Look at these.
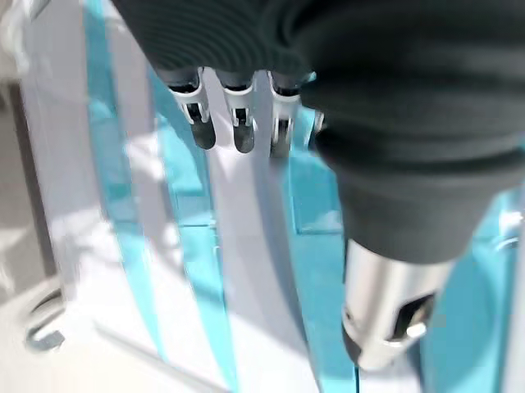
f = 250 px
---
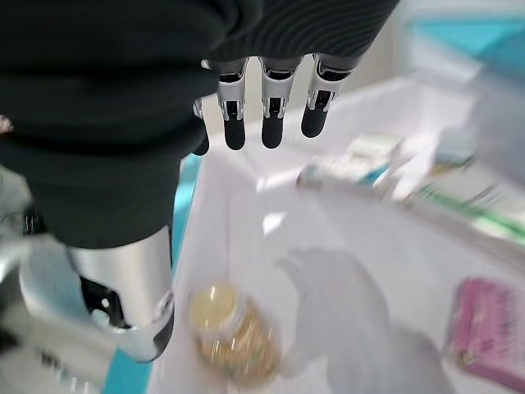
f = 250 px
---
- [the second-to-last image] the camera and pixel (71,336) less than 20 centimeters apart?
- No.
